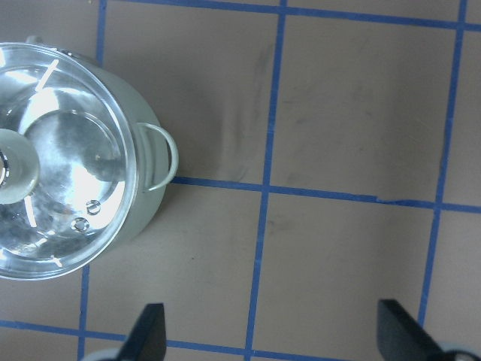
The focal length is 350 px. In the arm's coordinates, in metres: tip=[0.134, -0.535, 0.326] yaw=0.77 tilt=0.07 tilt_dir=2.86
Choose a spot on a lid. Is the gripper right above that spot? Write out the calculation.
Lid: pixel (58, 223)
Spot straight below the gripper: (260, 215)
Error right in the image ≈ -0.252 m
Error up in the image ≈ 0.002 m
Image right, in the arm's axes = (cos(yaw), sin(yaw)) = (cos(0.77), sin(0.77)) = (0.718, 0.696)
Image up, in the arm's axes = (-sin(yaw), cos(yaw)) = (-0.696, 0.718)
Move = error right × image right + error up × image up = -0.252 × (0.718, 0.696) + 0.002 × (-0.696, 0.718) = (-0.182, -0.174) m
New position = tip + move = (0.134, -0.535) + (-0.182, -0.174) = (-0.048, -0.709) m
Length of the move = √((-0.182)² + (-0.174)²) = 0.252 m
Lined up (within 0.02 m)? 0.252 ≥ 0.02, so no
